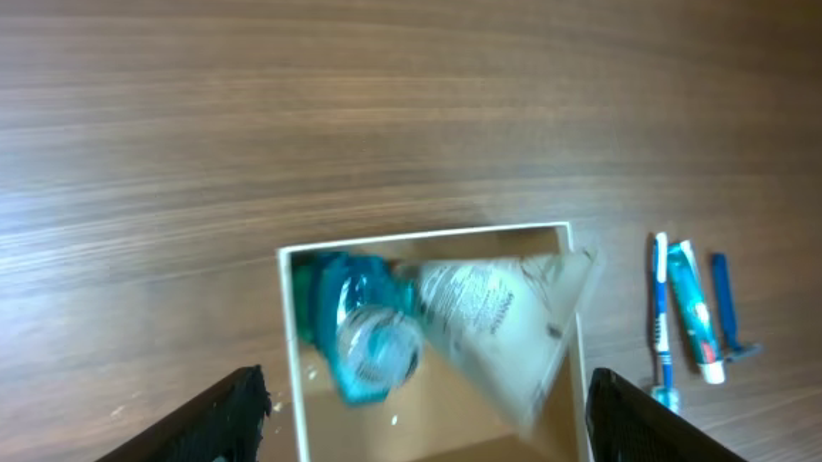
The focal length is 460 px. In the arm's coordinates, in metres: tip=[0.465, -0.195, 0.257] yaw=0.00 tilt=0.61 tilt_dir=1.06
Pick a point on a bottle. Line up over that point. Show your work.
Bottle: at (360, 343)
Spot straight below the gripper: (342, 318)
Offset right in the picture ~ 0.006 m
Offset up in the picture ~ -0.008 m
Picture right, in the arm's axes = (cos(yaw), sin(yaw)) = (cos(0.00), sin(0.00)) = (1.000, 0.000)
Picture up, in the arm's axes = (-sin(yaw), cos(yaw)) = (0.000, 1.000)
Move = offset right * picture right + offset up * picture up = 0.006 * (1.000, 0.000) + (-0.008) * (0.000, 1.000) = (0.006, -0.008) m
Goal = tip + move = (0.465, -0.195) + (0.006, -0.008) = (0.471, -0.203) m
Distance to move = sqrt(0.006**2 + (-0.008)**2) = 0.010 m
Lined up to begin with (within 0.02 m)? 0.010 < 0.02, so yes
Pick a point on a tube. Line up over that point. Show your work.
Tube: at (492, 319)
Spot straight below the gripper: (342, 318)
Offset right in the picture ~ 0.068 m
Offset up in the picture ~ -0.001 m
Picture right, in the arm's axes = (cos(yaw), sin(yaw)) = (cos(0.00), sin(0.00)) = (1.000, 0.000)
Picture up, in the arm's axes = (-sin(yaw), cos(yaw)) = (0.000, 1.000)
Move = offset right * picture right + offset up * picture up = 0.068 * (1.000, 0.000) + (-0.001) * (0.000, 1.000) = (0.068, -0.001) m
Goal = tip + move = (0.465, -0.195) + (0.068, -0.001) = (0.533, -0.196) m
Distance to move = sqrt(0.068**2 + (-0.001)**2) = 0.068 m
Lined up to begin with (within 0.02 m)? 0.068 >= 0.02, so no
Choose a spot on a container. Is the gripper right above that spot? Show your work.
Container: at (428, 236)
Spot straight below the gripper: (342, 318)
Offset right in the picture ~ 0.089 m
Offset up in the picture ~ 0.043 m
Picture right, in the arm's axes = (cos(yaw), sin(yaw)) = (cos(0.00), sin(0.00)) = (1.000, 0.000)
Picture up, in the arm's axes = (-sin(yaw), cos(yaw)) = (0.000, 1.000)
Move = offset right * picture right + offset up * picture up = 0.089 * (1.000, 0.000) + 0.043 * (0.000, 1.000) = (0.089, 0.043) m
Goal = tip + move = (0.465, -0.195) + (0.089, 0.043) = (0.554, -0.152) m
Distance to move = sqrt(0.089**2 + 0.043**2) = 0.099 m
Lined up (within 0.02 m)? 0.099 >= 0.02, so no
